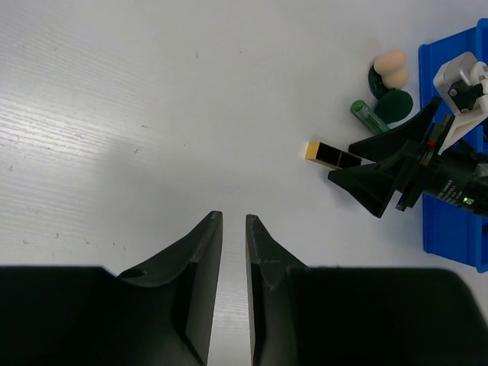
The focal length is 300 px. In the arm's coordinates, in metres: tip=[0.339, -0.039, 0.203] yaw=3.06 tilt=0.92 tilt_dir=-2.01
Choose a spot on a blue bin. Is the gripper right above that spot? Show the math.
Blue bin: at (454, 232)
Going straight down, the gripper lands at: (165, 194)
Offset right in the picture ≈ 0.415 m
Offset up in the picture ≈ -0.063 m
Picture right, in the arm's axes = (cos(yaw), sin(yaw)) = (cos(3.06), sin(3.06)) = (-0.997, 0.082)
Picture up, in the arm's axes = (-sin(yaw), cos(yaw)) = (-0.082, -0.997)
Move = offset right * picture right + offset up * picture up = 0.415 * (-0.997, 0.082) + (-0.063) * (-0.082, -0.997) = (-0.409, 0.097) m
Goal = tip + move = (0.339, -0.039) + (-0.409, 0.097) = (-0.070, 0.058) m
Distance to move = sqrt((-0.409)^2 + 0.097^2) = 0.420 m
Lined up (within 0.02 m)? 0.420 >= 0.02, so no
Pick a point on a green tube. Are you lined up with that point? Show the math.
Green tube: at (360, 108)
Going straight down, the gripper lands at: (165, 194)
Offset right in the picture ≈ 0.252 m
Offset up in the picture ≈ 0.111 m
Picture right, in the arm's axes = (cos(yaw), sin(yaw)) = (cos(3.06), sin(3.06)) = (-0.997, 0.082)
Picture up, in the arm's axes = (-sin(yaw), cos(yaw)) = (-0.082, -0.997)
Move = offset right * picture right + offset up * picture up = 0.252 * (-0.997, 0.082) + 0.111 * (-0.082, -0.997) = (-0.260, -0.090) m
Goal = tip + move = (0.339, -0.039) + (-0.260, -0.090) = (0.079, -0.129) m
Distance to move = sqrt((-0.260)^2 + (-0.090)^2) = 0.275 m
Lined up (within 0.02 m)? 0.275 >= 0.02, so no
